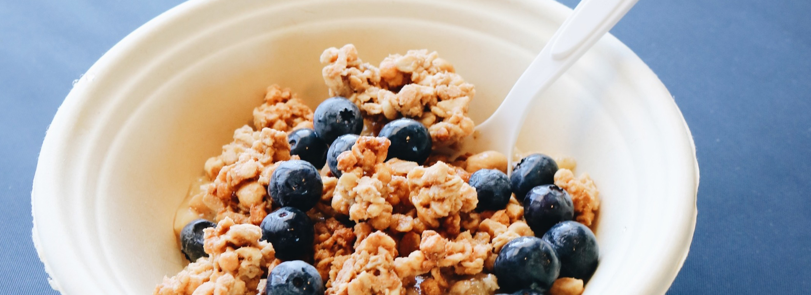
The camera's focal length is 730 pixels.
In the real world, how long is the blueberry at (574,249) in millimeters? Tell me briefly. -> Judging from the image, the blueberry at (574,249) is about 15 millimetres long.
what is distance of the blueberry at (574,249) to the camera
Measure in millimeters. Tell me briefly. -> Along the camera's viewing axis, the blueberry at (574,249) is 171 millimetres out.
